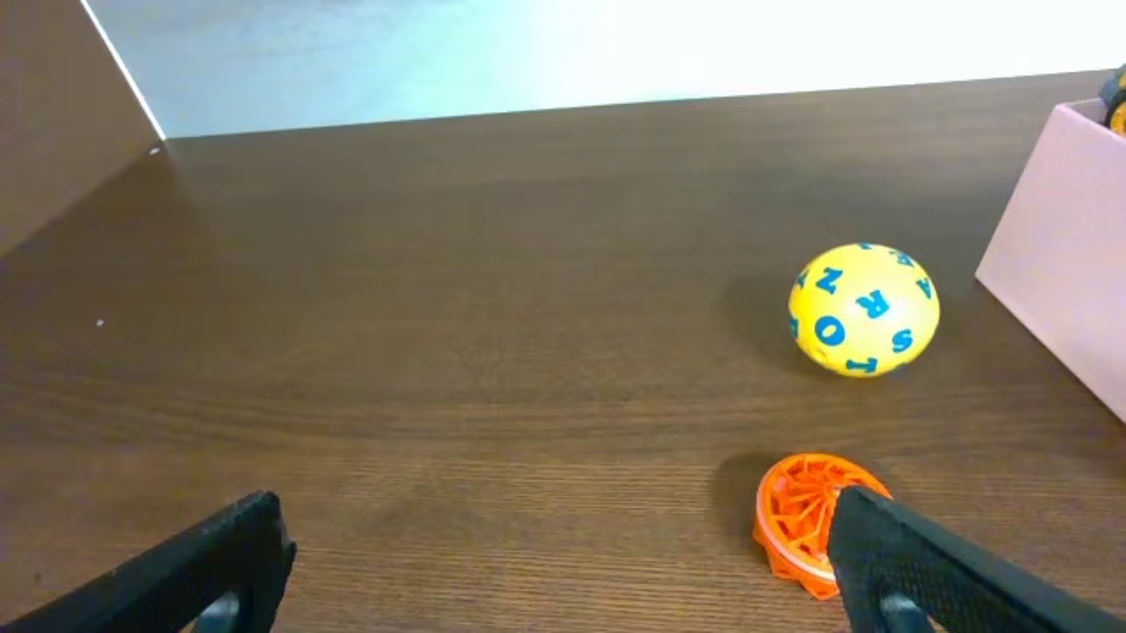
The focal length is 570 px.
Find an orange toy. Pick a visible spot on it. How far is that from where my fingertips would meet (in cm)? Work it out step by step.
Where the fingertips would meet: pixel (560, 520), depth ~ 9.5 cm
Orange toy: pixel (806, 477), depth ~ 22.7 cm
Forward = object depth - fingertip depth = 22.7 - 9.5 = 13.2 cm
Right of the fingertips ~ 9.7 cm
Down from the fingertips ~ 3.0 cm
Total distance = sqrt(forward**2 + right**2 + down**2) = sqrt(13.2**2 + 9.7**2 + 3.0**2) = 16.7 cm
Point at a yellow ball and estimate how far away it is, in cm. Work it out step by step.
Location: (862, 296)
Opposite edges: (864, 243), (864, 377)
Apparent size = 377 - 243 = 134 px
True size ~ 6.3 cm
Distance from the camera = focal length * true size / apparent size = 570 * 6.3 / 134 = 26.8 cm
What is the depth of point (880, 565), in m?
0.081
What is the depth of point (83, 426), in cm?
32.6
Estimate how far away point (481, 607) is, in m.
0.226
